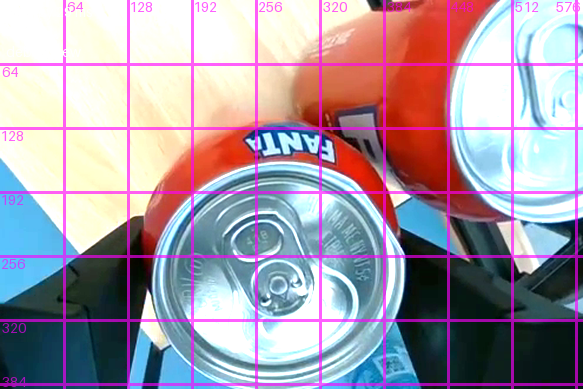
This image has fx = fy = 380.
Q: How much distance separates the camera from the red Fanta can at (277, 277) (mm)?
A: Around 81 millimetres.
